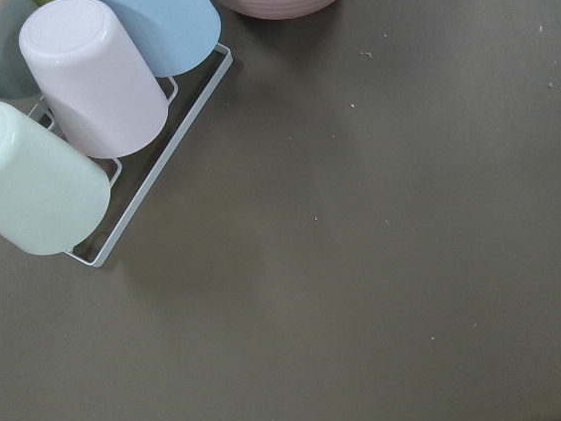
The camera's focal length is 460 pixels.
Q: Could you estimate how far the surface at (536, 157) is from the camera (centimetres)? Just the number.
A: 39.5
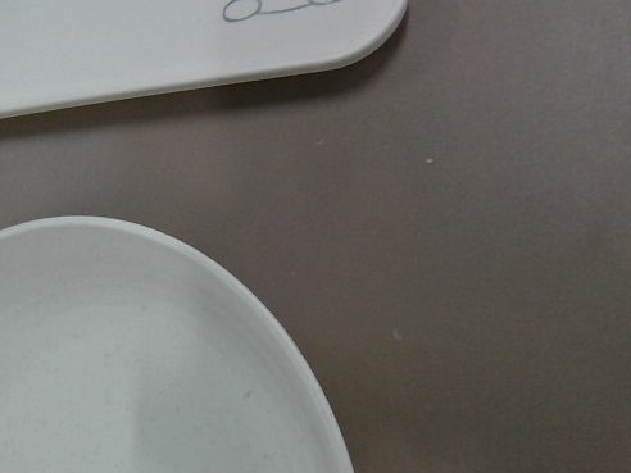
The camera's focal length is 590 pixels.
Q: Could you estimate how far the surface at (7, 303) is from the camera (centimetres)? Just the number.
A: 20.1
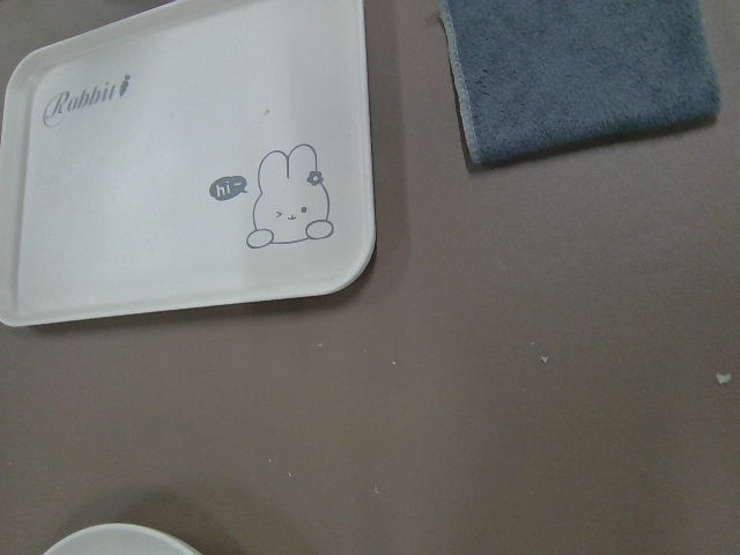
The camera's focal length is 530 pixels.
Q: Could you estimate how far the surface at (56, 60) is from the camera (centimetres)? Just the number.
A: 43.0
